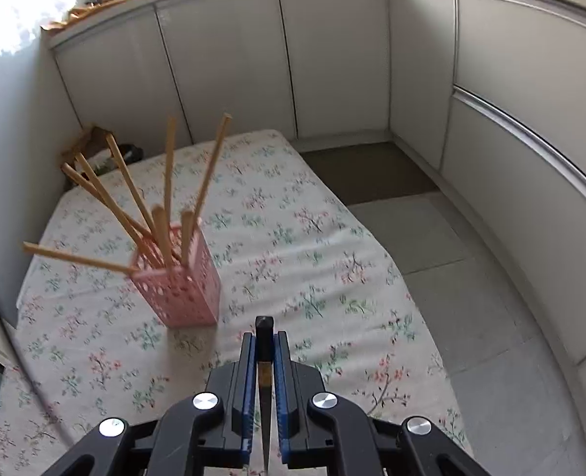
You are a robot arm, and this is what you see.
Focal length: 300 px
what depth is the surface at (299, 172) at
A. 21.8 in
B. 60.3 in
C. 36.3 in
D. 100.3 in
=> A.
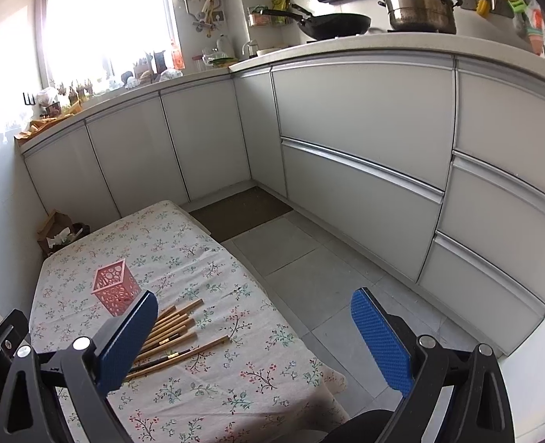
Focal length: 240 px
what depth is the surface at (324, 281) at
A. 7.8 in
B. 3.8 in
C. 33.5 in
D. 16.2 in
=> C.
